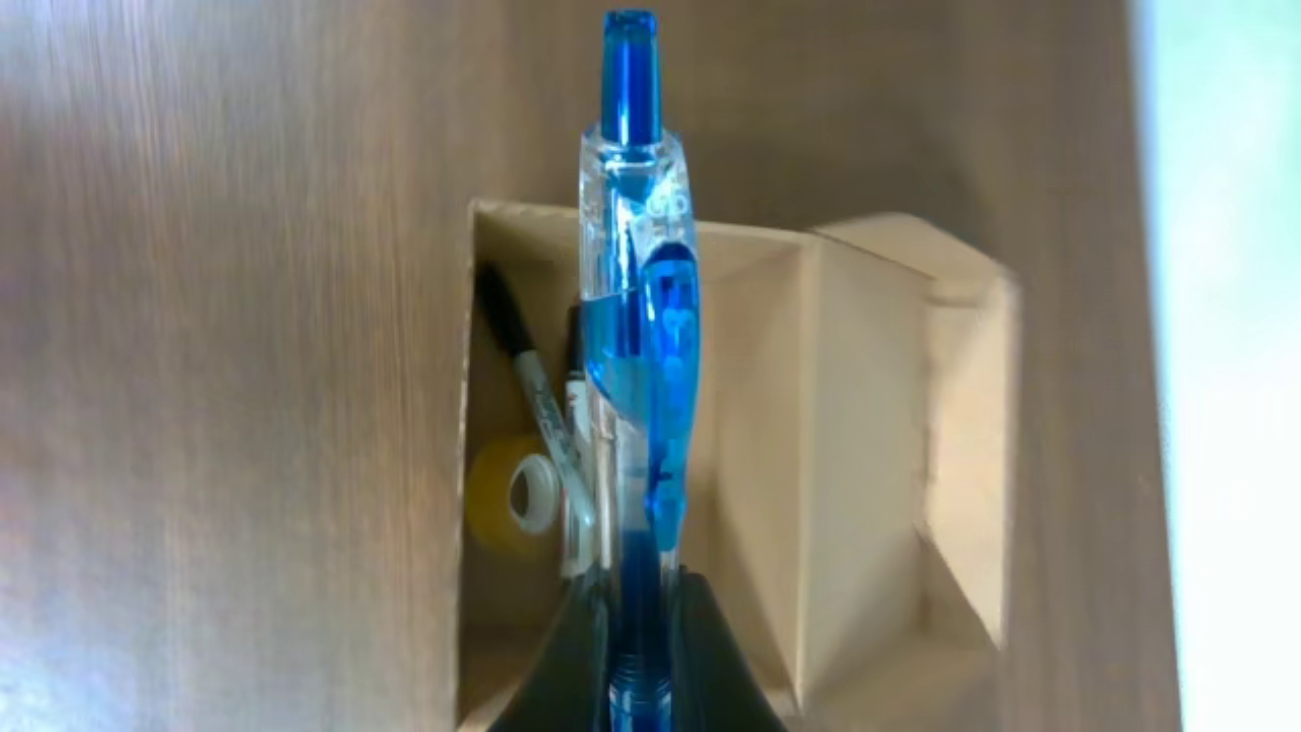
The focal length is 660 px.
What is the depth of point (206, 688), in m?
0.299
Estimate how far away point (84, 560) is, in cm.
28.9
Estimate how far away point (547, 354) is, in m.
0.342
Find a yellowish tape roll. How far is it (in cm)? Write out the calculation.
Position in the image: (513, 484)
Edge pixels: (513, 438), (513, 554)
Size in the image = 554 - 438 = 116 px
Actual size: about 5.3 cm
Distance from the camera = focal length * actual size / size in the image = 660 * 5.3 / 116 = 30.2 cm
